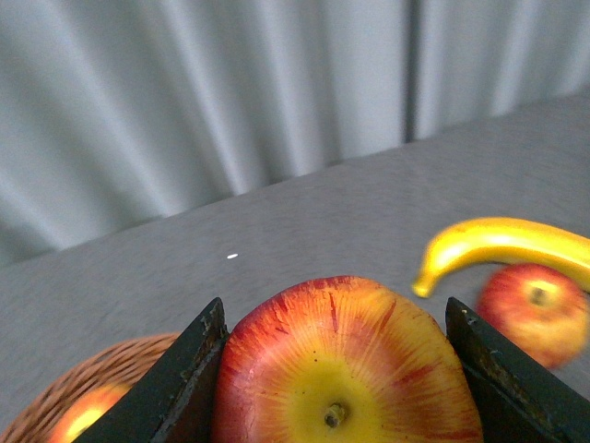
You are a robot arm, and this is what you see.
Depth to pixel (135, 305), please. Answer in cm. 38.9 centimeters.
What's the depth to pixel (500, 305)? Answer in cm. 25.5 centimeters.
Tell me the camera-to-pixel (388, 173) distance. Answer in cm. 47.1 centimeters.
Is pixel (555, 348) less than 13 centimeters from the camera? No.
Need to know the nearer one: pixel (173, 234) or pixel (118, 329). Pixel (118, 329).
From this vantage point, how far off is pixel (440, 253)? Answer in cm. 33.5 centimeters.
